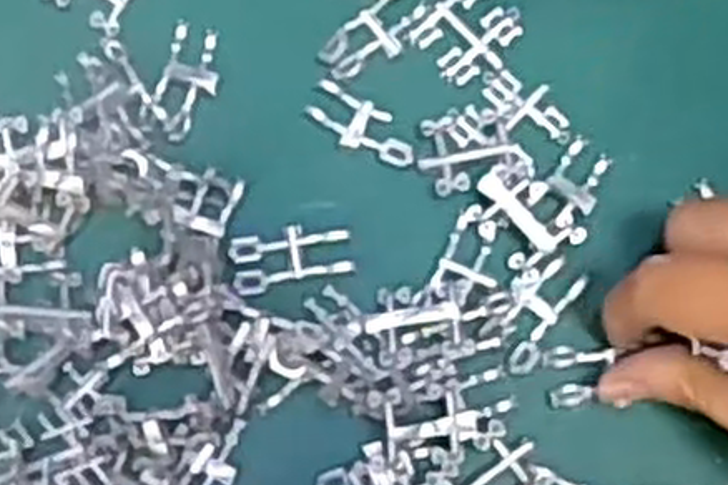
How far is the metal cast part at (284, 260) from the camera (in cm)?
34.4
